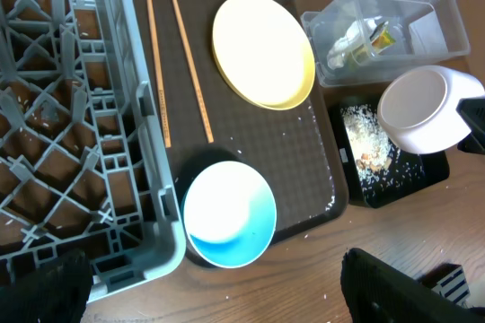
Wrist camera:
Estimate the distance from the fingertips to the yellow plate at column 260, row 44. (in centimeters) Answer in JSON.
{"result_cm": 42.4}
Estimate the distance from the fingertips to the dish rack at column 47, row 179. (in centimeters) Answer in JSON.
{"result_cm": 25.9}
